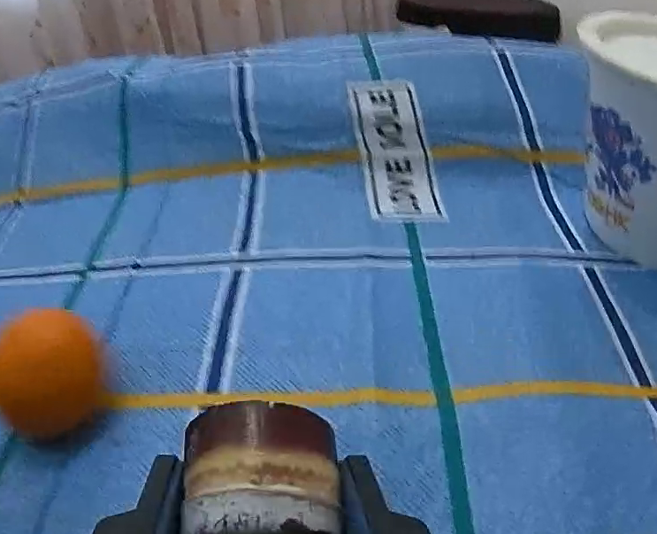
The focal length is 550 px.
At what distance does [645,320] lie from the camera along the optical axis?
19.5 cm

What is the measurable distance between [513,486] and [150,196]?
0.237m

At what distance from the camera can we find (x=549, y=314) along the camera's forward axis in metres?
0.200

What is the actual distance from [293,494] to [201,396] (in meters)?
0.089

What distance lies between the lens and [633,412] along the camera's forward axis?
0.159 m

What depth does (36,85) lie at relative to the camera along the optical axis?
33.5 cm

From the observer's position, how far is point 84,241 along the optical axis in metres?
0.263

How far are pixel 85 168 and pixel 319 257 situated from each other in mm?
171

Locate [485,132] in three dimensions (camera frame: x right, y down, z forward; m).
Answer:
(0.087, -0.075, 0.284)

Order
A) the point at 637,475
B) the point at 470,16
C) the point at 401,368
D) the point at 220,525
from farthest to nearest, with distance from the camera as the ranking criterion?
the point at 470,16, the point at 401,368, the point at 637,475, the point at 220,525

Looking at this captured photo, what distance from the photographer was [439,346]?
18.9cm

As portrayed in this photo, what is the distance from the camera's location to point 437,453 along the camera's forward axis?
0.498 feet

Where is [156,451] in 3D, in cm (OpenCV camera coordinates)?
(-5.3, 5.7, 15.7)

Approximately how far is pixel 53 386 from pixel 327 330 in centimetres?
9.9

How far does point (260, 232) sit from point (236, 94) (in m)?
0.097

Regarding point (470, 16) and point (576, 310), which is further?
point (470, 16)

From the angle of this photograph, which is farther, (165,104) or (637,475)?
(165,104)

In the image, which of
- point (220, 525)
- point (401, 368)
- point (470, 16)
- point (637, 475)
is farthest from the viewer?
point (470, 16)

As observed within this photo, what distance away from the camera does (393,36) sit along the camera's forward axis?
1.053 ft

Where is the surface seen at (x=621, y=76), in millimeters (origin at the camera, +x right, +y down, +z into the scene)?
(116, -76, 182)

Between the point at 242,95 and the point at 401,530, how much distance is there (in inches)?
10.43

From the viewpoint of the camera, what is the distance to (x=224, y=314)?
20.8 cm

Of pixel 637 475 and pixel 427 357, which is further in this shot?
pixel 427 357
